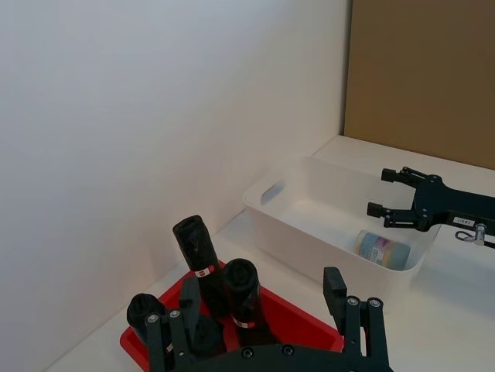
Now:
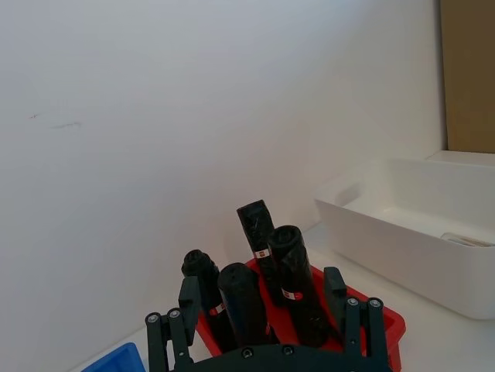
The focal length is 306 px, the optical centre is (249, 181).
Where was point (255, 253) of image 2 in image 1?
[194, 272]
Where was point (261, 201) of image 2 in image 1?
[199, 219]
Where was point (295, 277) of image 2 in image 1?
[251, 313]
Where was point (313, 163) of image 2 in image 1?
[238, 158]
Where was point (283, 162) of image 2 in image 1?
[210, 160]
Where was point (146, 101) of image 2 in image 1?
[50, 102]
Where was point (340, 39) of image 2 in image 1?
[271, 28]
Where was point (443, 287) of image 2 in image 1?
[360, 291]
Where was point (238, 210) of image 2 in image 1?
[175, 230]
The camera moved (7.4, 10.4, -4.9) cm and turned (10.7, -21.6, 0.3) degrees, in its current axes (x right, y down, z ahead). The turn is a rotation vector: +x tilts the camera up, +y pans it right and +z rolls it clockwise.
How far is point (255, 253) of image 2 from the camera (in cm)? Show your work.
Same point in image 1: (194, 272)
Lens distortion: small
With the camera's turn undone = (194, 272) rotated by (-10.7, 21.6, -0.3) degrees = (312, 340)
Parallax in y = 340 - 253 = 87 px
Pixels from centre = 340 - 181 = 159 px
Depth = (focal length * move down - pixels from centre * move ahead) / parallax = (306 * 10.4 - 159 * (-4.9)) / 87 = (3182.4 - (-779.1)) / 87 = 3961.5 / 87 = 45.5 cm
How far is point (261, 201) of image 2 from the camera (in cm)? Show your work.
Same point in image 1: (199, 219)
Lens distortion: small
With the camera's turn undone = (199, 219) rotated by (-10.7, 21.6, -0.3) degrees = (317, 280)
Parallax in y = 280 - 201 = 79 px
Pixels from centre = 280 - 181 = 99 px
Depth = (focal length * move down - pixels from centre * move ahead) / parallax = (306 * 10.4 - 99 * (-4.9)) / 79 = (3182.4 - (-485.1)) / 79 = 3667.5 / 79 = 46.4 cm
